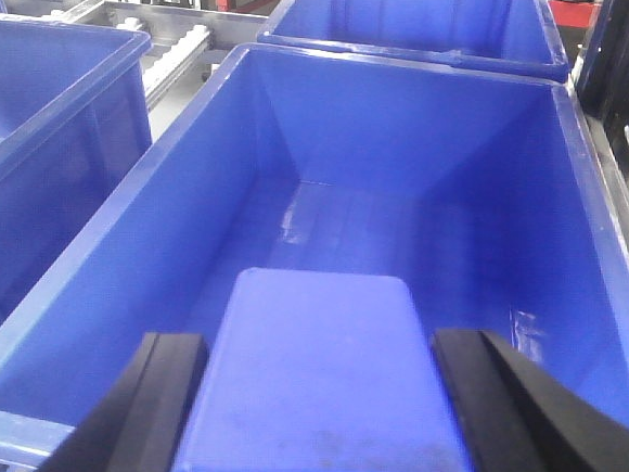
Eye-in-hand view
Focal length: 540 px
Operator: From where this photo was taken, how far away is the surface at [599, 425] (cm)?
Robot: Somewhere near 7.7 centimeters.
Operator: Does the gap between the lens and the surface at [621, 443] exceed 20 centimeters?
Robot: no
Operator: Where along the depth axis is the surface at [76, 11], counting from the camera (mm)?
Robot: About 1081 millimeters.
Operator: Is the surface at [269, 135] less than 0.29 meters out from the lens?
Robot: no
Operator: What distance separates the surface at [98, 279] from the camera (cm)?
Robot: Close to 35.8 centimeters.
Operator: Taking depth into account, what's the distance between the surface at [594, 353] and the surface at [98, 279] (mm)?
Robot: That's roughly 322 millimeters.
